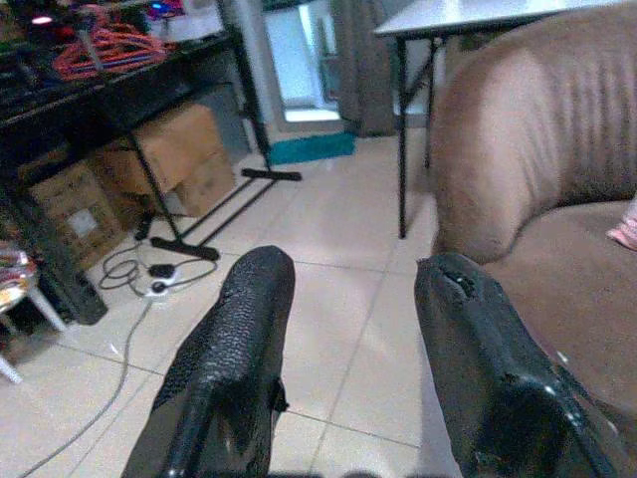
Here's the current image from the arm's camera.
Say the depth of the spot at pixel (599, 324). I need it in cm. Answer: 62.0 cm
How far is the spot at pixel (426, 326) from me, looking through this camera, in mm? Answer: 94 mm
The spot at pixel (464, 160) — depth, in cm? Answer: 72.3 cm
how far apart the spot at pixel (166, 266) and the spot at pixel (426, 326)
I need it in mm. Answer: 1481 mm
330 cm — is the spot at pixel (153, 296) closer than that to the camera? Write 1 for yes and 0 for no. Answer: 1
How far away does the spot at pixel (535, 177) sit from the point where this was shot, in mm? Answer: 822 mm
